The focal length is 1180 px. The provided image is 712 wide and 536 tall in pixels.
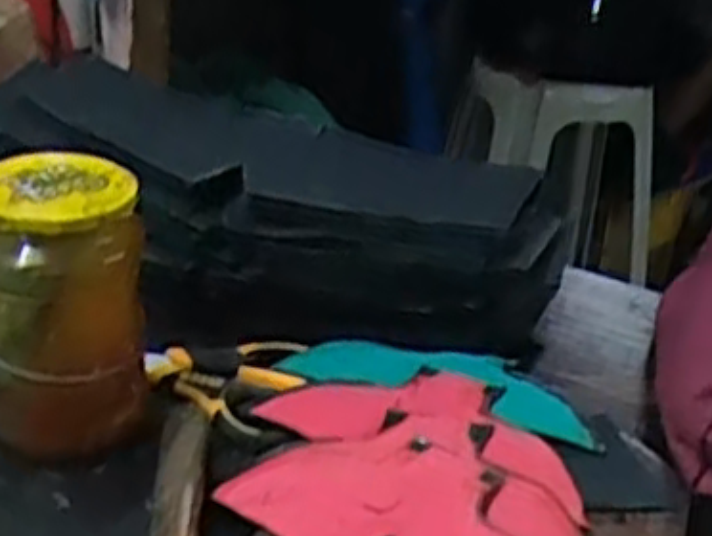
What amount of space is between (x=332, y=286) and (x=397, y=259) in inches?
1.62

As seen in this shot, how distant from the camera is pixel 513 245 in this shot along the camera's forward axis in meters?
0.634

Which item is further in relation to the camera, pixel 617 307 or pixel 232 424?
pixel 617 307

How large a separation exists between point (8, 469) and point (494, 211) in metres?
0.274

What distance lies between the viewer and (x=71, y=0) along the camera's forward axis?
2554 mm

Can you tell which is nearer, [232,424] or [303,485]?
[303,485]

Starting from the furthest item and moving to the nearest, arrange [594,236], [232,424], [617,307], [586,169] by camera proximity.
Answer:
[594,236] → [586,169] → [617,307] → [232,424]

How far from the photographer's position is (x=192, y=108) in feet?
2.388

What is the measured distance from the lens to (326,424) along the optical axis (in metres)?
0.578

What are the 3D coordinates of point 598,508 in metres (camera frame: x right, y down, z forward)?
(0.109, 0.108, 0.525)

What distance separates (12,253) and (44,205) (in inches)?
1.10

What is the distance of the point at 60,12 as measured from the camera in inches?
100.52

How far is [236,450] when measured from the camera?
0.589 meters

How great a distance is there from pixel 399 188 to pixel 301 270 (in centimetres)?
7.3

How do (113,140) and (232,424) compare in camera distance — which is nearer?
(232,424)

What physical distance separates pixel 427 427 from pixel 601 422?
0.098 meters

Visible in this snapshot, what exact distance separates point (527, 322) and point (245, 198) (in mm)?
171

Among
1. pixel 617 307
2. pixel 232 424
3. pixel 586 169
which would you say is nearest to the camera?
pixel 232 424

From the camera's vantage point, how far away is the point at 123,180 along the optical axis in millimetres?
555

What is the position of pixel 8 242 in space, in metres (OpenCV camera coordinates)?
(-0.152, -0.011, 0.530)

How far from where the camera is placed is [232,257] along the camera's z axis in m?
0.664

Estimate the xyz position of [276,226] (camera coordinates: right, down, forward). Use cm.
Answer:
(-4.3, -2.2, 64.6)

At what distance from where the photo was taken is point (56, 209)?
0.518 m
